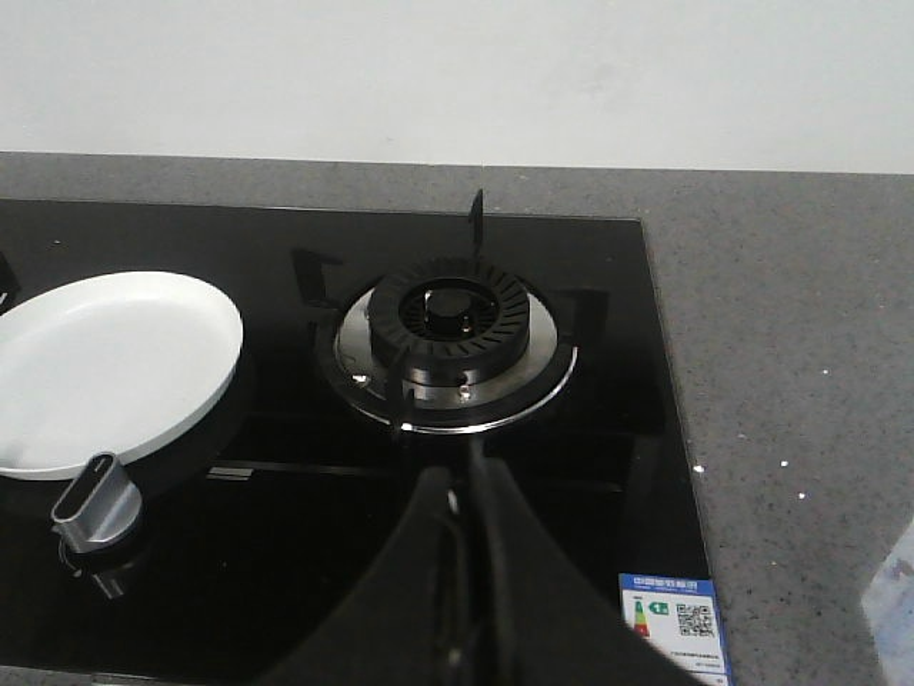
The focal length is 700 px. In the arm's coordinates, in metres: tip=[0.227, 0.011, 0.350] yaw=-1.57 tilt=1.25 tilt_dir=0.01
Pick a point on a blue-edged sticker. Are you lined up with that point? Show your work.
Blue-edged sticker: at (666, 618)
Going straight down, the gripper lands: below the image
Gap right in the image ≈ 0.087 m
Gap up in the image ≈ 0.106 m
Image right, in the arm's axes = (cos(yaw), sin(yaw)) = (cos(-1.57), sin(-1.57)) = (0.001, -1.000)
Image up, in the arm's axes = (-sin(yaw), cos(yaw)) = (1.000, 0.001)
Move = gap right · image right + gap up · image up = 0.087 · (0.001, -1.000) + 0.106 · (1.000, 0.001) = (0.106, -0.087) m
Target = tip + move = (0.227, 0.011) + (0.106, -0.087) = (0.333, -0.076) m
Length of the move = √(0.106² + (-0.087)²) = 0.137 m
Lined up (within 0.02 m)? 0.137 ≥ 0.02, so no
